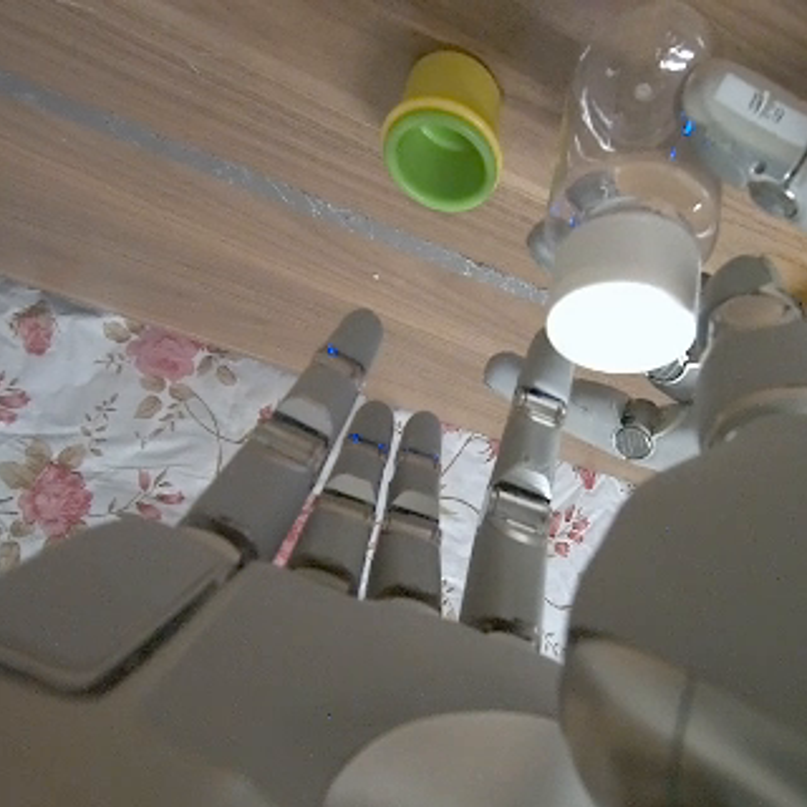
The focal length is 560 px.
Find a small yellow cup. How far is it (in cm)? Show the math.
Location: (440, 129)
Endpoints: (384, 131), (495, 131)
Size in the image = 495 − 384 = 111 px
Actual size ≈ 4.6 cm
Depth = focal length × actual size ÷ size in the image = 560 × 4.6 ÷ 111 = 23.2 cm
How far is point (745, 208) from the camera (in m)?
0.286
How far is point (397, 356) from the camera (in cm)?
49.9
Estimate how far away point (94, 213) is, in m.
0.384
